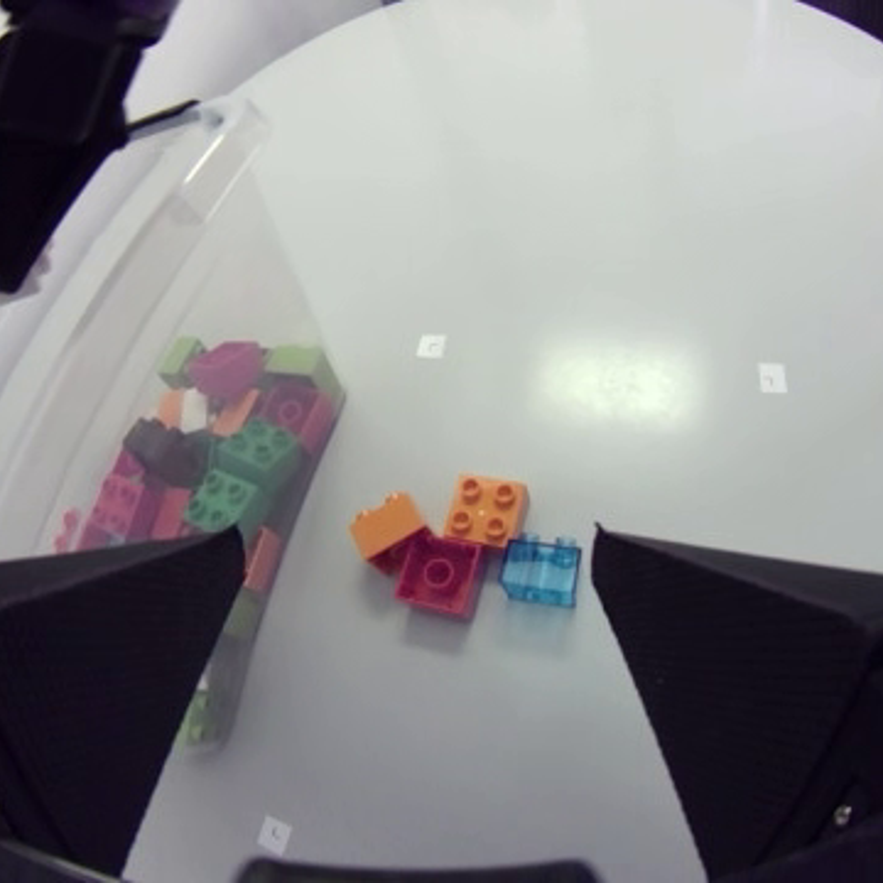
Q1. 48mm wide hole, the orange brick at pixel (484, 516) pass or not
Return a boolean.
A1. true

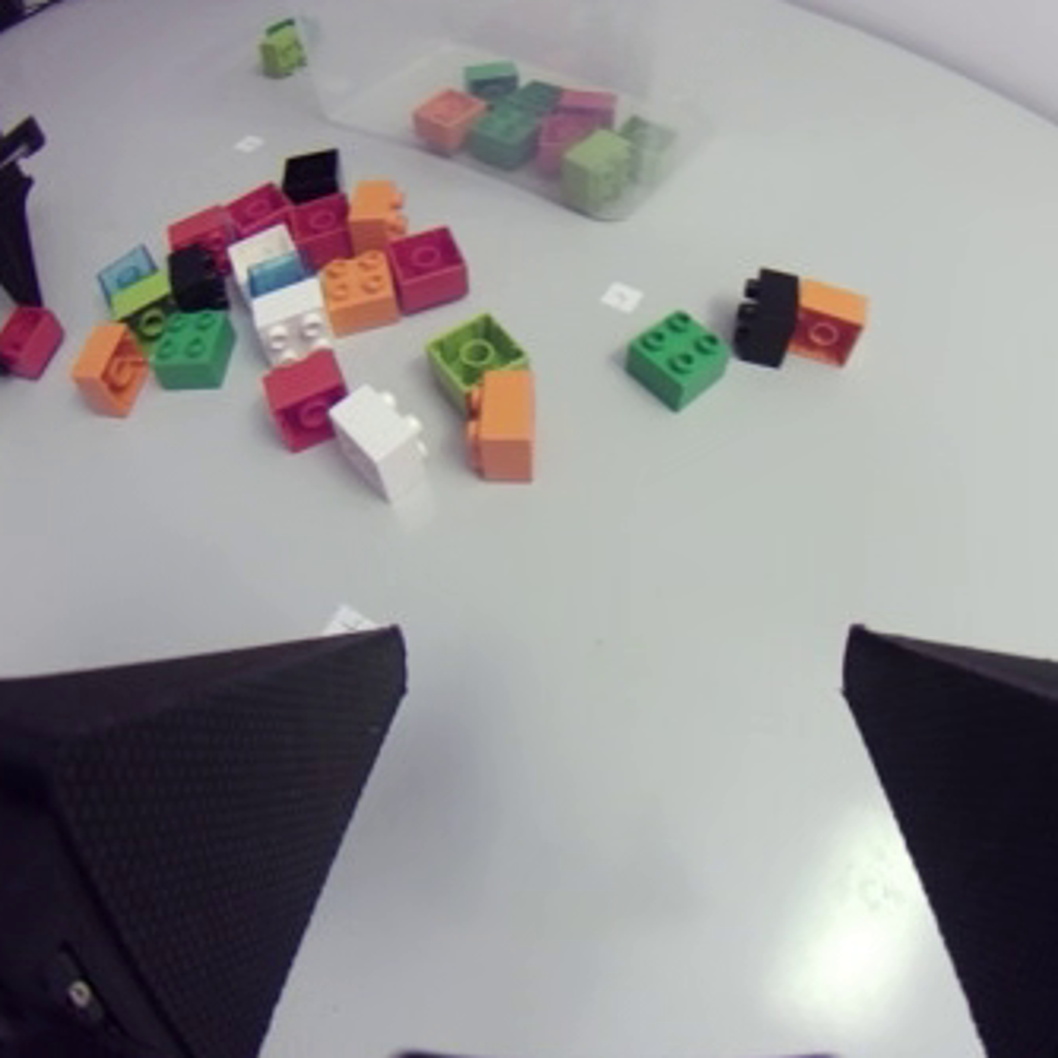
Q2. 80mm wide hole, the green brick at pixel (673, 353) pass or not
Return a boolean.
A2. true

